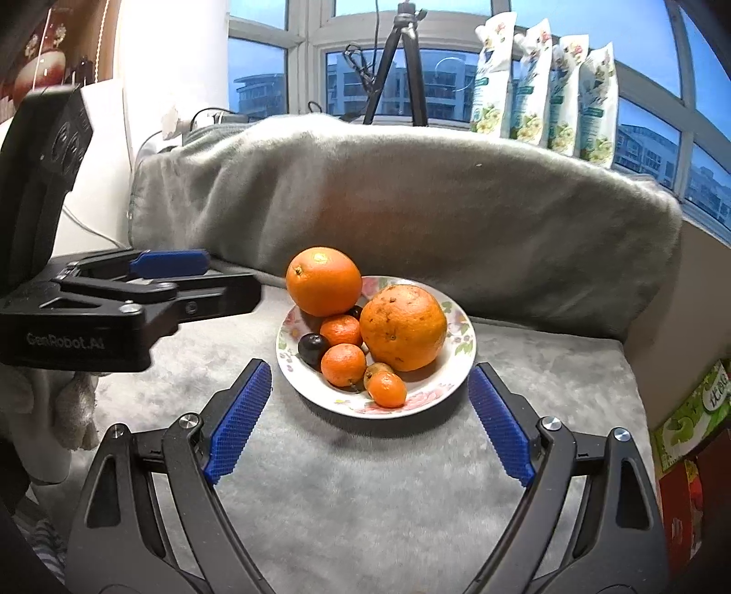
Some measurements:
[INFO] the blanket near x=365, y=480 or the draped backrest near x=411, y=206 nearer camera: The blanket
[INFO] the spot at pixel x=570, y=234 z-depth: 22.3 cm
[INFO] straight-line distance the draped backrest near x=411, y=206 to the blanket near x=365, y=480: 24.0 cm
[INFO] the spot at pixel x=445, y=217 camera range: 26.1 cm
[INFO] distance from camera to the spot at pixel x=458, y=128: 81.1 cm
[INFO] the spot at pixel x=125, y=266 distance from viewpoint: 13.0 cm
